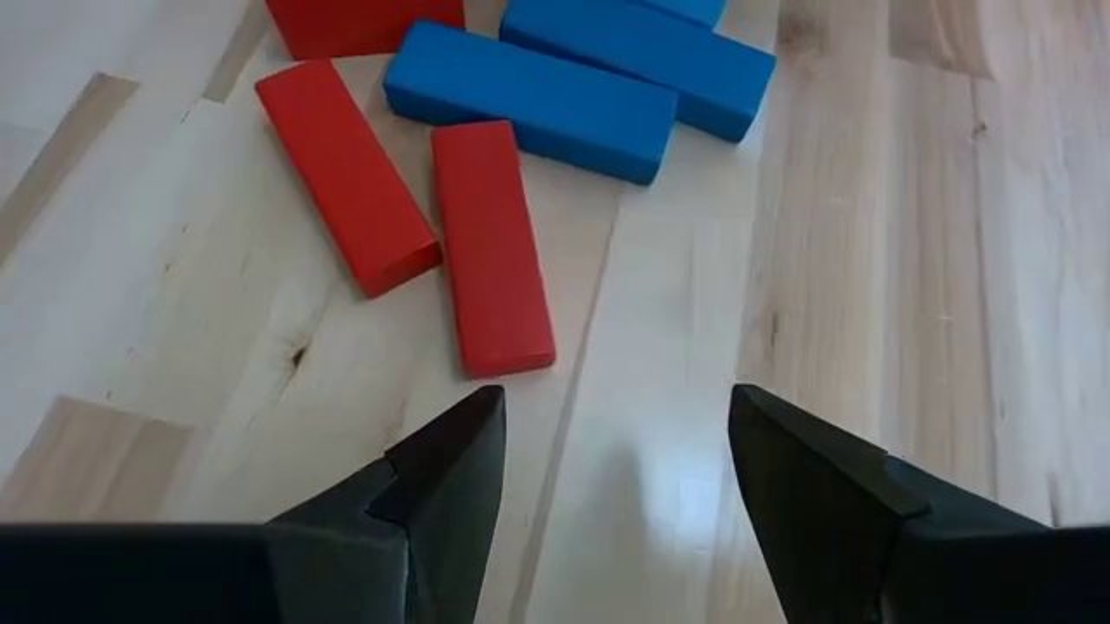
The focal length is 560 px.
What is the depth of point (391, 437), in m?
0.149
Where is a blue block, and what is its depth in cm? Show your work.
Position in the image: (592, 118)
Edges: (392, 63), (666, 139)
Apparent size = sqrt((666 - 392)^2 + (139 - 63)^2) = 284 px
True size ≈ 8.9 cm
Distance = focal length * true size / apparent size = 560 * 8.9 / 284 = 17.5 cm
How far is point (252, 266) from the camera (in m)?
0.163
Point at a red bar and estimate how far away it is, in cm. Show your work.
Position in the image: (368, 207)
Edges: (311, 193), (384, 154)
Apparent size = sqrt((384 - 311)^2 + (193 - 154)^2) = 83 px
True size ≈ 2.3 cm
Distance = focal length * true size / apparent size = 560 * 2.3 / 83 = 15.5 cm
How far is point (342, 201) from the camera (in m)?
0.157
